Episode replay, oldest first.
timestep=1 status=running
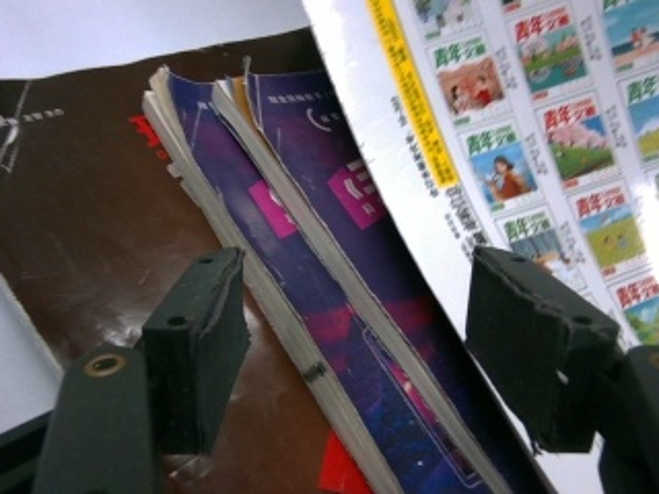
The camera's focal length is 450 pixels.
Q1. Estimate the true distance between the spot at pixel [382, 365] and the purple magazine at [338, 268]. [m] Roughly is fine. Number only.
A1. 0.04

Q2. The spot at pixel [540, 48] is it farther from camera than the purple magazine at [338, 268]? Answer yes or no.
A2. yes

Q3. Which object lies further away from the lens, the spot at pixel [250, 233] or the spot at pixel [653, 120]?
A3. spot at pixel [653, 120]

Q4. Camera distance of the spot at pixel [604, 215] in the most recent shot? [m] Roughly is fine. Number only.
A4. 0.19

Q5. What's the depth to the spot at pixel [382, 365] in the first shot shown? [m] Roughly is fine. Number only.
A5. 0.15

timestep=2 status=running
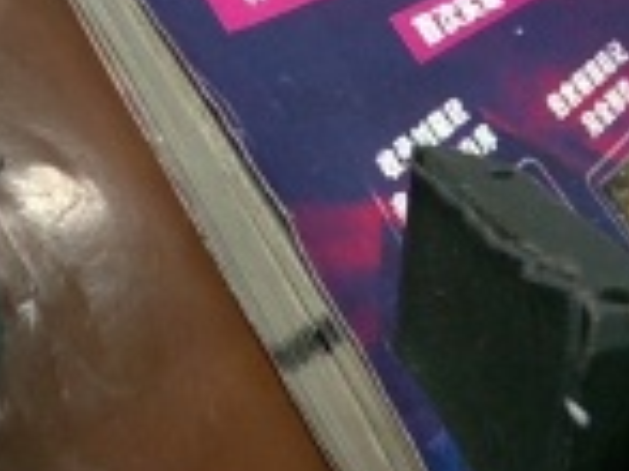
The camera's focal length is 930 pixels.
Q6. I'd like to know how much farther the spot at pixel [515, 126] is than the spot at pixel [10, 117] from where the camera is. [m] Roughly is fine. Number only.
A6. 0.05

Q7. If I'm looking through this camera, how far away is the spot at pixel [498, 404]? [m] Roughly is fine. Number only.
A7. 0.09

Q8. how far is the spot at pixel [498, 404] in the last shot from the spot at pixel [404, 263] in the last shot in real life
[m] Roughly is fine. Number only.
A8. 0.02

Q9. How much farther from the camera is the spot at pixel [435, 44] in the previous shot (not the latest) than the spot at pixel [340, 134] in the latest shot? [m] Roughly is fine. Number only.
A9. 0.04

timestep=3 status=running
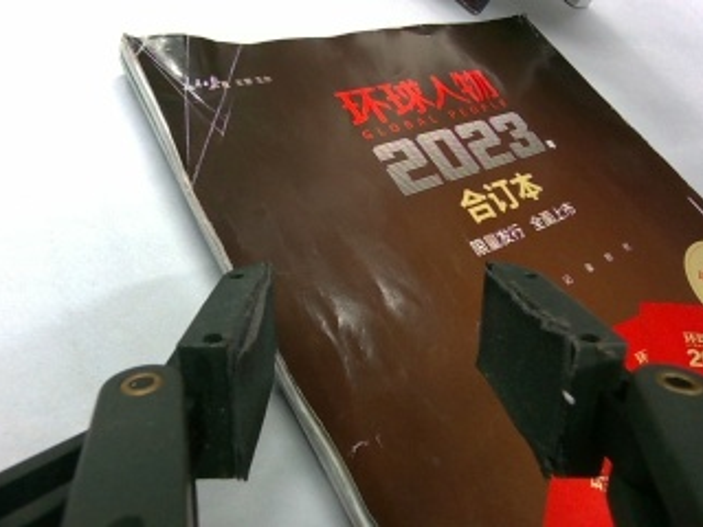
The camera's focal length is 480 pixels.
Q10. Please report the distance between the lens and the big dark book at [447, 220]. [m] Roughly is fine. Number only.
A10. 0.16

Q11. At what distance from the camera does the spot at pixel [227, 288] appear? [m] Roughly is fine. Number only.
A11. 0.09

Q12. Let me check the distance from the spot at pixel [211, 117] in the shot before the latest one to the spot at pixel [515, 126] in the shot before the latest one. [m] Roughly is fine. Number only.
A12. 0.06

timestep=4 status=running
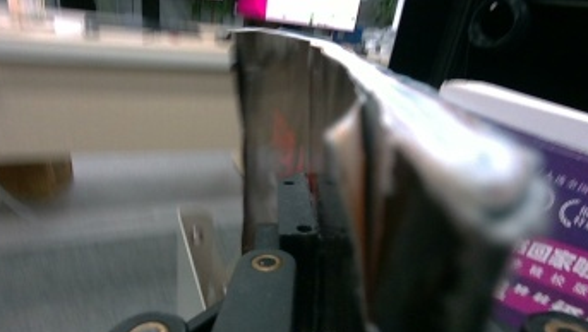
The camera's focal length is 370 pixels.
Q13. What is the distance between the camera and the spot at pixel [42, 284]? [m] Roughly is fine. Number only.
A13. 1.22

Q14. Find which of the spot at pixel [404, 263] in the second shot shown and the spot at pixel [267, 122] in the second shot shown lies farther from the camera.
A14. spot at pixel [267, 122] in the second shot shown

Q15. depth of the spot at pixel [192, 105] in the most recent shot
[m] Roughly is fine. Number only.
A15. 1.41

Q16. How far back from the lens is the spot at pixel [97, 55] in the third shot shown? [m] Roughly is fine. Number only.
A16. 0.16

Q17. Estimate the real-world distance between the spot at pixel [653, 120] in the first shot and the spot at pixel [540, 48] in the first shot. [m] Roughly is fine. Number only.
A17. 0.06

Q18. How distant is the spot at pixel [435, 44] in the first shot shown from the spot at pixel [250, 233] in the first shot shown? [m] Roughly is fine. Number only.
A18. 0.11

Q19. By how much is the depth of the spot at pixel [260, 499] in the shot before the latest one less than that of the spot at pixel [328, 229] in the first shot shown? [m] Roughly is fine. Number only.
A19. 0.06

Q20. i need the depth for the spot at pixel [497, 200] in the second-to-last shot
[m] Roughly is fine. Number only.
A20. 0.17

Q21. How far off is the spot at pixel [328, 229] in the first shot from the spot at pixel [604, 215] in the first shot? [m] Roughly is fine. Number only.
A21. 0.12

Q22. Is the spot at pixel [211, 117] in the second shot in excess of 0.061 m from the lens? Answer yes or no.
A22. yes

